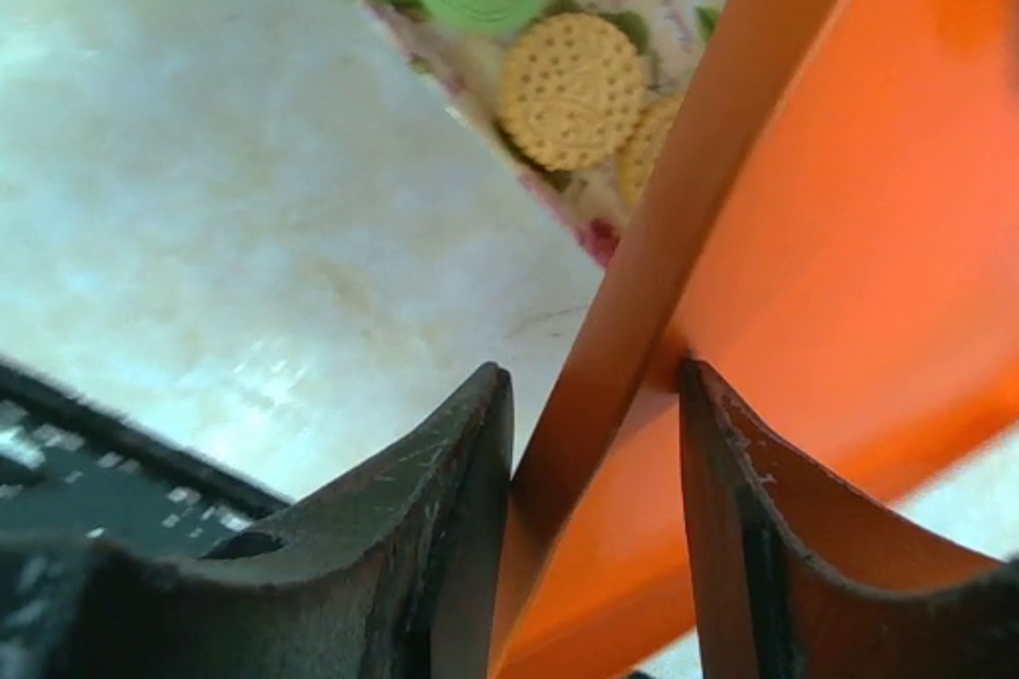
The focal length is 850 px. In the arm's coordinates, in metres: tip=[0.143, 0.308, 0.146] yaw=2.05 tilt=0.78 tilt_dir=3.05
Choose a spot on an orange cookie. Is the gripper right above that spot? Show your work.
Orange cookie: at (574, 69)
Spot straight below the gripper: (399, 236)
Error right in the picture ≈ 0.052 m
Error up in the picture ≈ 0.051 m
Picture right, in the arm's axes = (cos(yaw), sin(yaw)) = (cos(2.05), sin(2.05)) = (-0.461, 0.887)
Picture up, in the arm's axes = (-sin(yaw), cos(yaw)) = (-0.887, -0.461)
Move = error right * picture right + error up * picture up = 0.052 * (-0.461, 0.887) + 0.051 * (-0.887, -0.461) = (-0.069, 0.023) m
New position = tip + move = (0.143, 0.308) + (-0.069, 0.023) = (0.074, 0.331) m
Length of the move = sqrt((-0.069)^2 + 0.023^2) = 0.073 m
Lined up (within 0.02 m)? 0.073 >= 0.02, so no
